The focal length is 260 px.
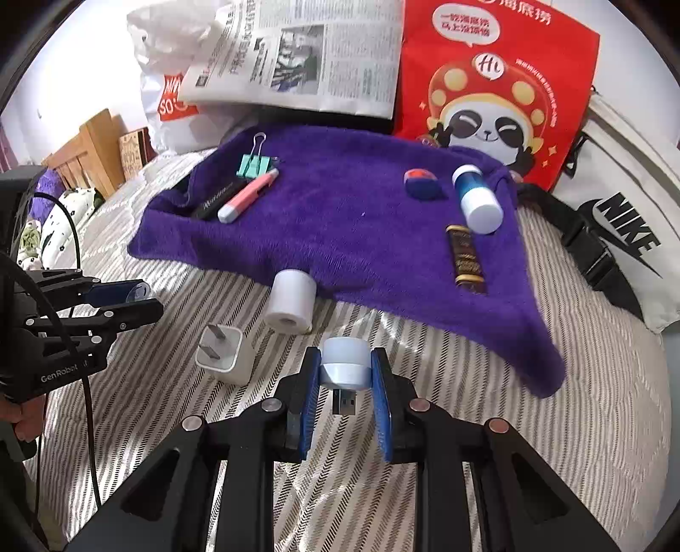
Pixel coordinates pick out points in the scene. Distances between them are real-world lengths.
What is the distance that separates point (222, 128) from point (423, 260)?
364 millimetres

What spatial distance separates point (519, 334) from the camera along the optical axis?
0.436 ft

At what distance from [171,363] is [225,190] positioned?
179 millimetres

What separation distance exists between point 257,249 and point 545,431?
9.13 inches

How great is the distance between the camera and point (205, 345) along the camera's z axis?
127mm

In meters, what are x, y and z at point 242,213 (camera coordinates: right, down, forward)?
(-0.099, -0.071, 0.230)

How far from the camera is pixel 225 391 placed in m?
0.140

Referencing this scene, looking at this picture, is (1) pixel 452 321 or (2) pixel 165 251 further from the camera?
(2) pixel 165 251

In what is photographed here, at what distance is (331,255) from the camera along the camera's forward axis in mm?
154

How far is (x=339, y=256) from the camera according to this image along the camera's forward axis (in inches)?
6.04

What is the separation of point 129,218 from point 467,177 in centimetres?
41.2

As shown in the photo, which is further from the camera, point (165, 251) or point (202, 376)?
point (165, 251)

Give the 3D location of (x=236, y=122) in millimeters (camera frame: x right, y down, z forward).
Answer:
(-173, -262, 329)

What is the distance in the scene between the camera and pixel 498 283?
0.172 meters

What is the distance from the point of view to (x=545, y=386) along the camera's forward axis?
12.7 cm

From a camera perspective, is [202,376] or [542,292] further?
[542,292]

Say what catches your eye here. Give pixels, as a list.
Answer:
- striped bedcover [552,424]

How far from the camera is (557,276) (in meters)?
0.199
